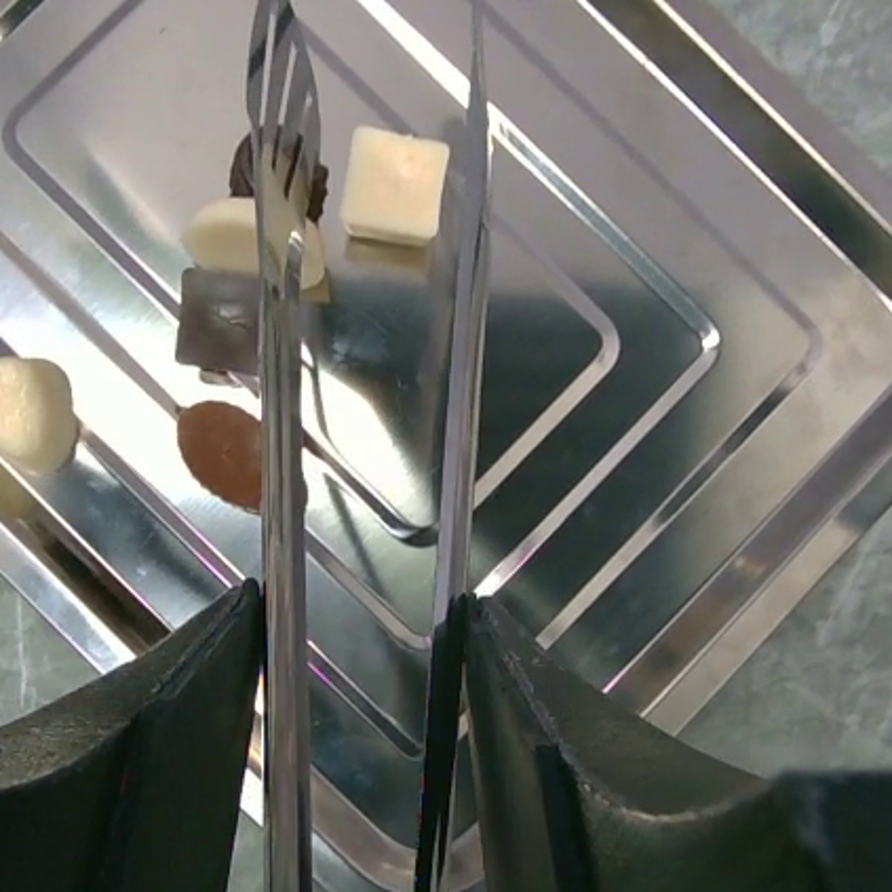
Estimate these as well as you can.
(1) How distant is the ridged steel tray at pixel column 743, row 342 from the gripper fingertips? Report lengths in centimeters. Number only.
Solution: 16.2
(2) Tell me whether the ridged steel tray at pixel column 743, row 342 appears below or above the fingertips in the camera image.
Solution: above
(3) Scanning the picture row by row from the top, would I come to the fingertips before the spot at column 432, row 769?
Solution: yes
